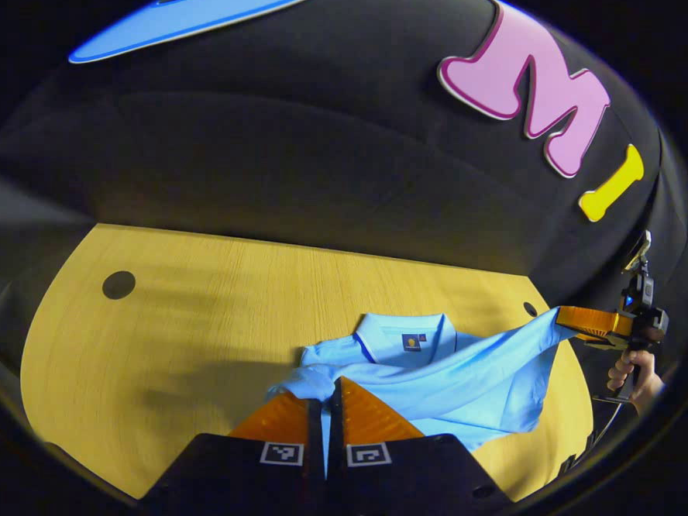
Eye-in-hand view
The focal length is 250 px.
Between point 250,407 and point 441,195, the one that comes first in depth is point 250,407.
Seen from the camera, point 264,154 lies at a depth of 22.1cm.
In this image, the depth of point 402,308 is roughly 38.1cm.
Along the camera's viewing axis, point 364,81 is 16.0cm out.
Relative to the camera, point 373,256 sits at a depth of 45.6cm.
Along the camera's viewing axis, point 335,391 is 11.2cm out.
